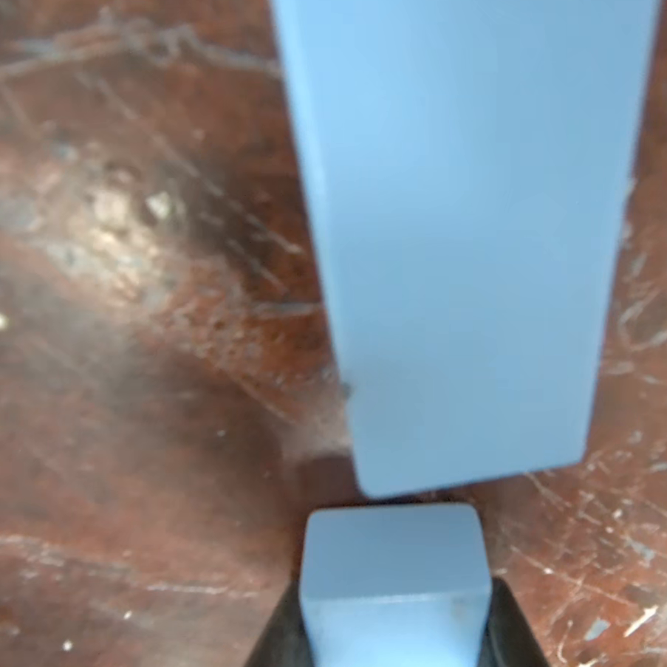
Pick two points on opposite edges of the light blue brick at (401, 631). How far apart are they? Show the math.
Real size: about 2.8 cm
Endpoints: (307, 638), (485, 626)
Size in pixels = sqrt((485 - 307)^2 + (638 - 626)^2) = 178 px
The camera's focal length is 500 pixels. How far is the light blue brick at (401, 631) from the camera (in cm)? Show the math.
Depth = focal length * real size / size in pixels = 500 * 2.8 / 178 = 7.9 cm
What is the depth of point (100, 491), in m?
0.077
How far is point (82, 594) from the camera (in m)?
0.089
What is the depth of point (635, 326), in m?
0.073
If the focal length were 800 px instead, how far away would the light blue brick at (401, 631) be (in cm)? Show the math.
Depth = focal length * real size / size in pixels = 800 * 2.8 / 178 = 12.6 cm
